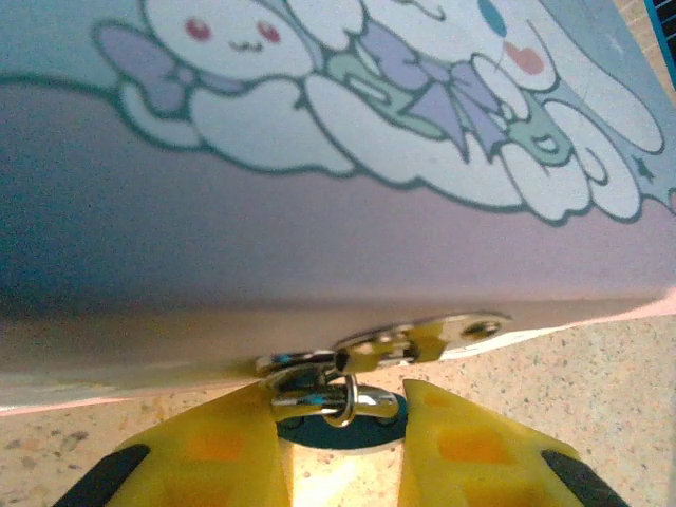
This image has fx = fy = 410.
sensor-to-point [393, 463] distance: 0.149 metres
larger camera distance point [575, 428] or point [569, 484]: Point [575, 428]
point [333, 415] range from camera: 0.074 metres
